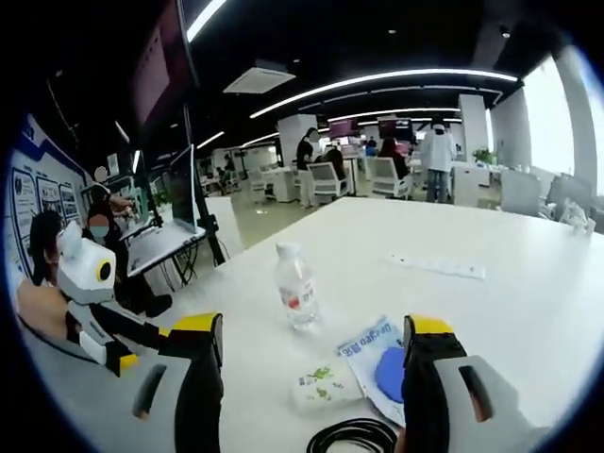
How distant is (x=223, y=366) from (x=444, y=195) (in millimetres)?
2980

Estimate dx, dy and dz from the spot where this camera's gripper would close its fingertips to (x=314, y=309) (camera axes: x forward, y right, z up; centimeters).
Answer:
(20.3, -0.5, -8.3)

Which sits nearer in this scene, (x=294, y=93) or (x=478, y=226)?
(x=478, y=226)

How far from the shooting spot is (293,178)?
13.209ft

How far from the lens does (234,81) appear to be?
230.7cm

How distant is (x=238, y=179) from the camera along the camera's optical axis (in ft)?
16.890

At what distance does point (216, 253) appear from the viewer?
0.697m

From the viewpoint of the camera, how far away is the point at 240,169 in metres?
5.171

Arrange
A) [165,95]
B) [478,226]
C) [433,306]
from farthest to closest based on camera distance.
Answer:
[478,226]
[165,95]
[433,306]

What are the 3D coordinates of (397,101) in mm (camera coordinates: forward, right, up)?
(4414, 2450, 3662)

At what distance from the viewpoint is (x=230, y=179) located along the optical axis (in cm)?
503.9

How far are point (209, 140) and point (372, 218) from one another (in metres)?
5.431

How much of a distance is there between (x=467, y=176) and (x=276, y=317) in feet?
9.863

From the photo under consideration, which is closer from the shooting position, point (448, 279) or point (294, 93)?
point (448, 279)

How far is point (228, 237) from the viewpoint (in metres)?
2.057

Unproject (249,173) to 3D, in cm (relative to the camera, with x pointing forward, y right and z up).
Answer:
(498.3, -164.2, 152.1)

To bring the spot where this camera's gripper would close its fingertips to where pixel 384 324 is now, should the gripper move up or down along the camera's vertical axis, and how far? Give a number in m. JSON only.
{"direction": "down", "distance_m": 0.102}

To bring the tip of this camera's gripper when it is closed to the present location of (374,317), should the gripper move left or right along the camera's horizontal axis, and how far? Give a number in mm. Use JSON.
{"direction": "right", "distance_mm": 107}

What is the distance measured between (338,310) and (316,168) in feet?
8.954

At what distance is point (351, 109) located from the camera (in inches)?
198.74

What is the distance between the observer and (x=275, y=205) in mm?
4469

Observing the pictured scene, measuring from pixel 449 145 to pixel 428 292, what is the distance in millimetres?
2520

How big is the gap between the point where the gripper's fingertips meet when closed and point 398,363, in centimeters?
20.9

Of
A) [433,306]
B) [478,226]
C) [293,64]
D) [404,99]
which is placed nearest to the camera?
[433,306]

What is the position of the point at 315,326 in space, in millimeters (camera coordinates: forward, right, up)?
(347, 8, -181)

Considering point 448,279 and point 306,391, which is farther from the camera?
point 448,279

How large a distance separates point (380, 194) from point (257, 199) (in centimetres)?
326.5
